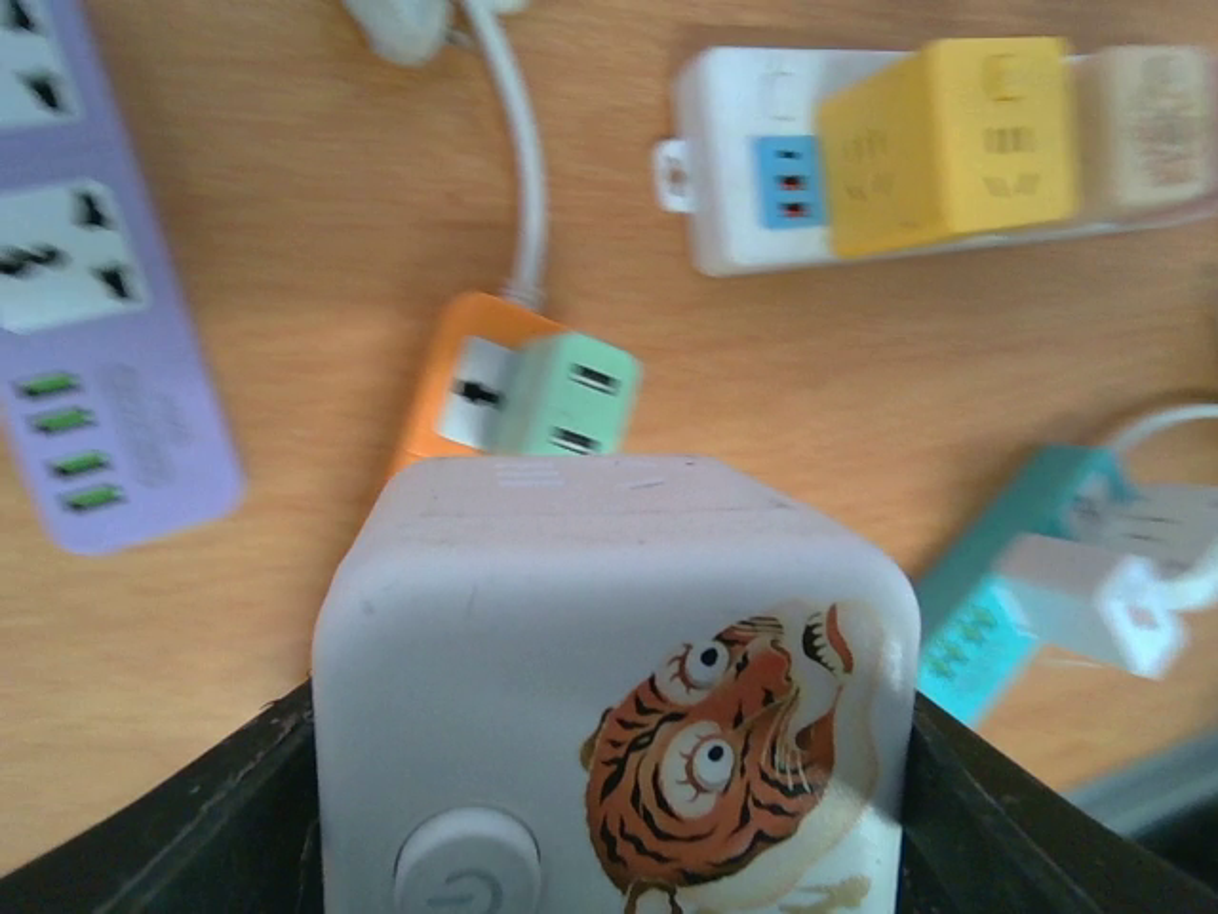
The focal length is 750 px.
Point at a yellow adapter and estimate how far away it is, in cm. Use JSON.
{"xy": [952, 143], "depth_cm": 22.9}
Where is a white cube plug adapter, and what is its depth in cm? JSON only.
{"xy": [592, 650], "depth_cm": 6.4}
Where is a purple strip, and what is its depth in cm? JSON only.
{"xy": [105, 364], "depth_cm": 19.6}
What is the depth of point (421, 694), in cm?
6.4
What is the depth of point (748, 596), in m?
0.066
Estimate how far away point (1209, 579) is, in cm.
29.8
